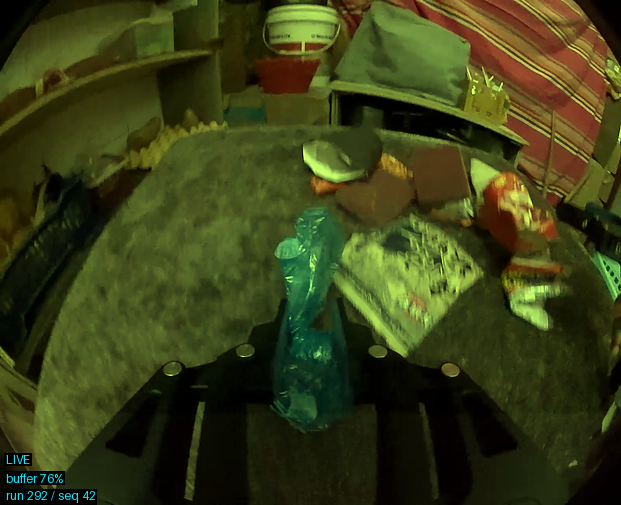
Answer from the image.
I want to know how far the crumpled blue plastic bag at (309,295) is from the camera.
The depth is 10.8 cm.
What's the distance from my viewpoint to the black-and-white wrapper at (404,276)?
The depth is 15.8 cm.
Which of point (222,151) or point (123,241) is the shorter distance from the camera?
Point (123,241) is nearer.
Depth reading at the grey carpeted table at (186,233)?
Looks like 20.5 cm.
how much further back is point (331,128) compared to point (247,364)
Point (331,128) sits 32.1 cm further back.
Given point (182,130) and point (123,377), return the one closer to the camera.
Point (123,377) is closest.
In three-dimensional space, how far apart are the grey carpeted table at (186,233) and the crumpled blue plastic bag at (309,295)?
Around 15.5 cm.
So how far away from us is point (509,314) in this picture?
Point (509,314) sits about 14.6 cm away.
